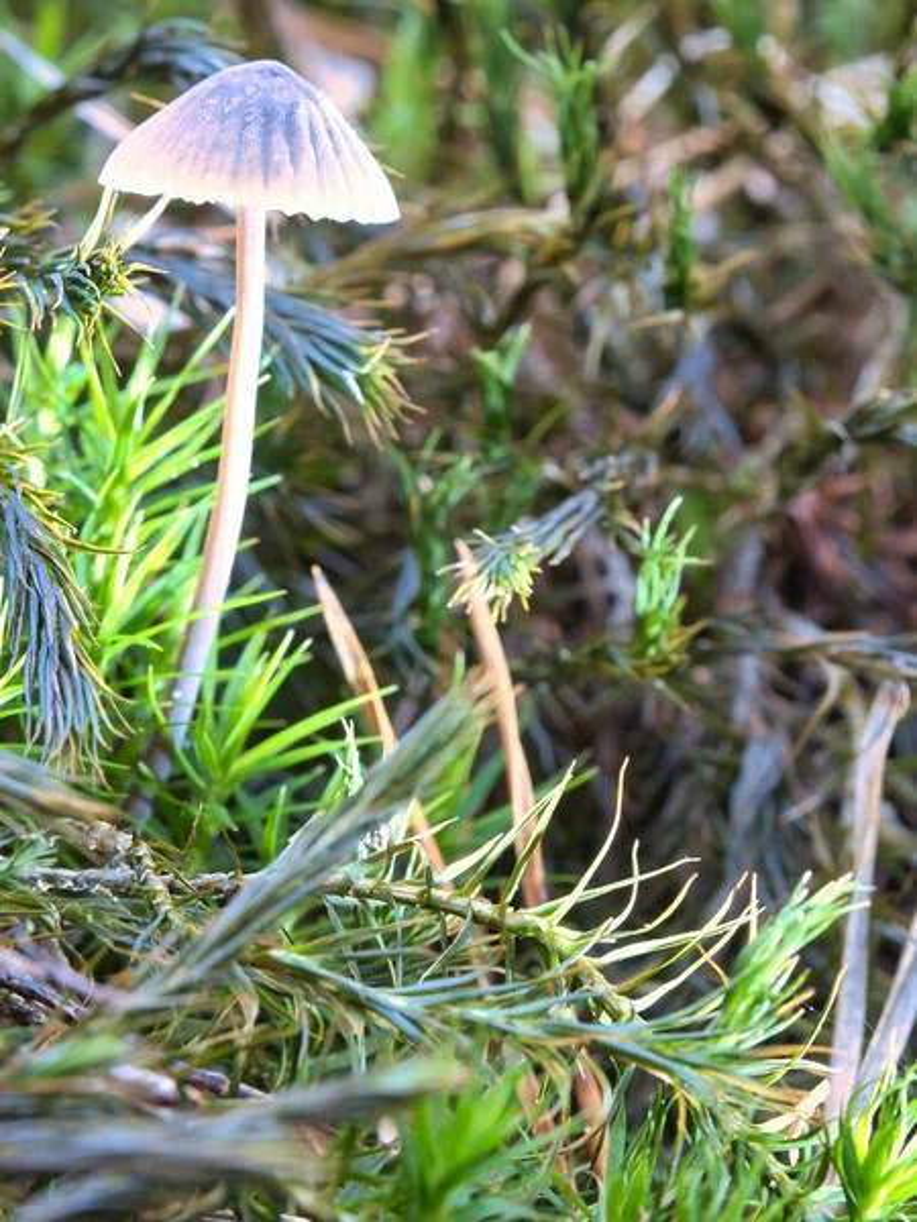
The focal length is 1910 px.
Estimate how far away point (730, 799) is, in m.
0.153
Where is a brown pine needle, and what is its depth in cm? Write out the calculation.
Position in the image: (508, 736)
Edge pixels: (459, 540), (541, 903)
Apparent size = √((541 − 459)² + (903 − 540)²) = 372 px
Real size ≈ 2.6 cm
Depth = focal length × real size ÷ apparent size = 1910 × 2.6 ÷ 372 = 13.3 cm
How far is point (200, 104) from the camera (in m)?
0.113
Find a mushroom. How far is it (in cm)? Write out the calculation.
Position in the image: (253, 176)
Edge pixels: (162, 774), (265, 60)
Apparent size = √((265 − 162)² + (774 − 60)²) = 721 px
Real size ≈ 4.3 cm
Depth = focal length × real size ÷ apparent size = 1910 × 4.3 ÷ 721 = 11.4 cm
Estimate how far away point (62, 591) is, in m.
0.114
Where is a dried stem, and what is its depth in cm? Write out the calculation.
Position in the image: (862, 876)
Edge pixels: (834, 1117), (887, 681)
Apparent size = √((887 − 834)² + (1117 − 681)²) = 439 px
Real size ≈ 3.2 cm
Depth = focal length × real size ÷ apparent size = 1910 × 3.2 ÷ 439 = 13.9 cm
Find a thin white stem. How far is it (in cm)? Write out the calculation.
Position in the image: (229, 473)
Edge pixels: (159, 770), (261, 212)
Apparent size = √((261 − 159)² + (770 − 212)²) = 567 px
Real size ≈ 3.6 cm
Depth = focal length × real size ÷ apparent size = 1910 × 3.6 ÷ 567 = 12.1 cm
